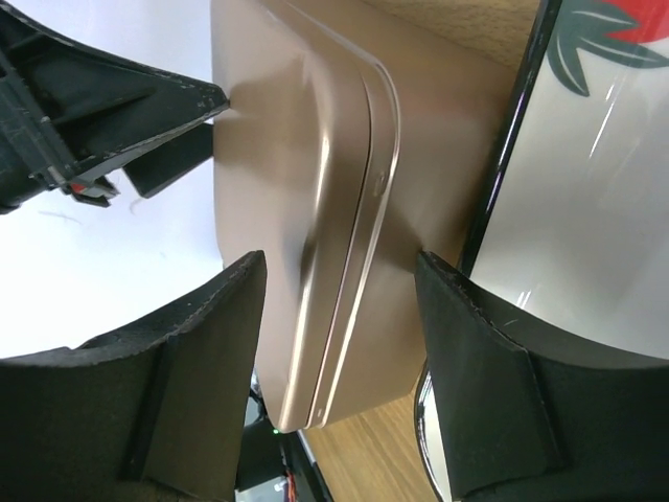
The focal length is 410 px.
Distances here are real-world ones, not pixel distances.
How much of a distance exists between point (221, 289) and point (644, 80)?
123 mm

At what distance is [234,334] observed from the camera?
110 millimetres

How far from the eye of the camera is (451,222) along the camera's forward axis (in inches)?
6.04

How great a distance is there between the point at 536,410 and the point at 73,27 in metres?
0.590

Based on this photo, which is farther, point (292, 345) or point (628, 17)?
point (292, 345)

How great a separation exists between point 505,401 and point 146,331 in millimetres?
68

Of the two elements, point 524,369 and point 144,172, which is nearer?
point 524,369

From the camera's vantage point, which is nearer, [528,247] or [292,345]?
[528,247]

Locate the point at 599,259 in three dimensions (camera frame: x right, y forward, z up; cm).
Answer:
(7.6, 11.9, -0.2)

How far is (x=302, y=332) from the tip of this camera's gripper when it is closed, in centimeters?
2.0

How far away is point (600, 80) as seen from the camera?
114 mm

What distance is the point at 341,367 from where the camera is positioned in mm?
178

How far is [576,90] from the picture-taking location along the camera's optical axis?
12.0 centimetres

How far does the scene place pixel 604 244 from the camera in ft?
0.385

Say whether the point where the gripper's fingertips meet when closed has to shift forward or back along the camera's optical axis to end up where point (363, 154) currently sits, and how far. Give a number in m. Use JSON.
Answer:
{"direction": "back", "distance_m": 0.027}

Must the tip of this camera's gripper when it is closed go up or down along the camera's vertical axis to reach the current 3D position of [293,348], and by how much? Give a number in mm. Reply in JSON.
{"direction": "down", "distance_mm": 21}

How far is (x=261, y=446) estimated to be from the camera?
440 millimetres

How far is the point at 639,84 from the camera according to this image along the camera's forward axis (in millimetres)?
106

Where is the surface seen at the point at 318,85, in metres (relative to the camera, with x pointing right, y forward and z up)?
(-0.006, 0.121, 0.050)

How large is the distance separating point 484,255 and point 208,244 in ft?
1.745

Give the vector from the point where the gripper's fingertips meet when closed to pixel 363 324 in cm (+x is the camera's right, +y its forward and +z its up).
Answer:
(1.1, 1.7, -1.2)

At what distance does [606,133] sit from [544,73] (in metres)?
0.028

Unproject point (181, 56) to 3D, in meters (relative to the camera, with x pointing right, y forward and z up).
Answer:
(-0.201, 0.515, 0.250)

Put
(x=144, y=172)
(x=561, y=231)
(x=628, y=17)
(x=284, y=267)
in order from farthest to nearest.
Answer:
(x=144, y=172) → (x=284, y=267) → (x=561, y=231) → (x=628, y=17)

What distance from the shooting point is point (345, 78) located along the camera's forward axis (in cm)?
12.0

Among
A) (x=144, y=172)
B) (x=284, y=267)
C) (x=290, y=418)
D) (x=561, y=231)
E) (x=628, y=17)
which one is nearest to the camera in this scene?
(x=628, y=17)

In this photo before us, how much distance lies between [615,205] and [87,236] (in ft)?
1.976
